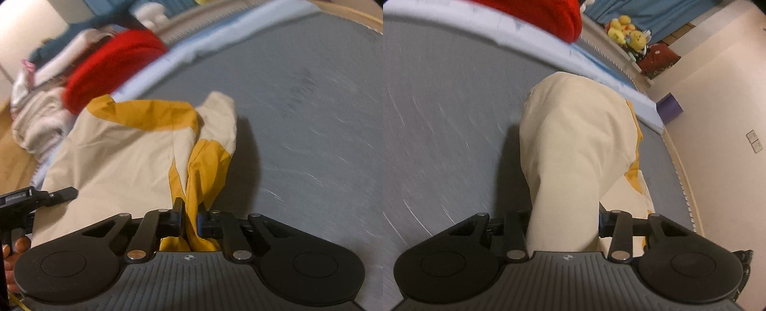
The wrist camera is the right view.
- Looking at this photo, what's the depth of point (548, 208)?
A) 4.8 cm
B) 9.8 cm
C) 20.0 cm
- B) 9.8 cm
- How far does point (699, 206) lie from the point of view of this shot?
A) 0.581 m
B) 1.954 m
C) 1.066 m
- C) 1.066 m
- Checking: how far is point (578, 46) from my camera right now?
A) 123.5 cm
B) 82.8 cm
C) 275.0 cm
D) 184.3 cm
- B) 82.8 cm
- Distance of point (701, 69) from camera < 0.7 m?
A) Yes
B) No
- B) No
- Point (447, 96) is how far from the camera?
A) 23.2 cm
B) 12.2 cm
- A) 23.2 cm
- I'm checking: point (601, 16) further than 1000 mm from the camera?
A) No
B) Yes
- B) Yes
